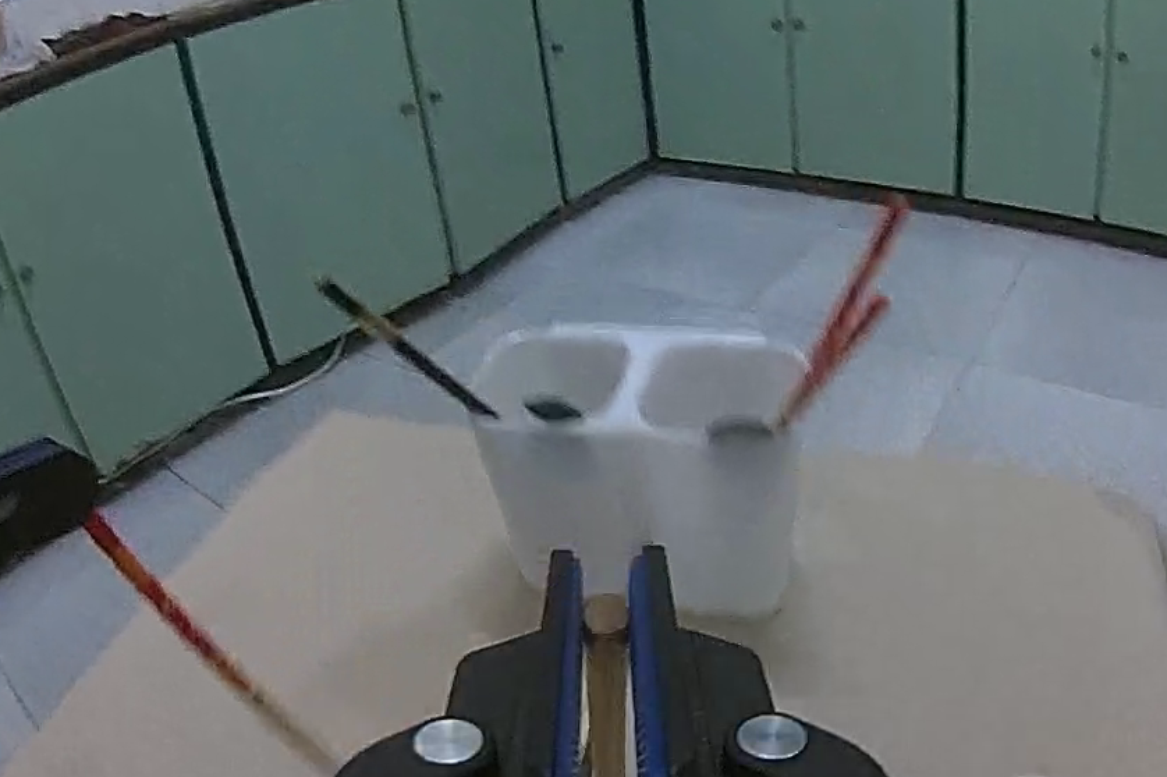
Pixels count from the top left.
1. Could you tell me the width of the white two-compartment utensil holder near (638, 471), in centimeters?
~14.0 cm
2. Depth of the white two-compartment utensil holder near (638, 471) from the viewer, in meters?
~0.366 m
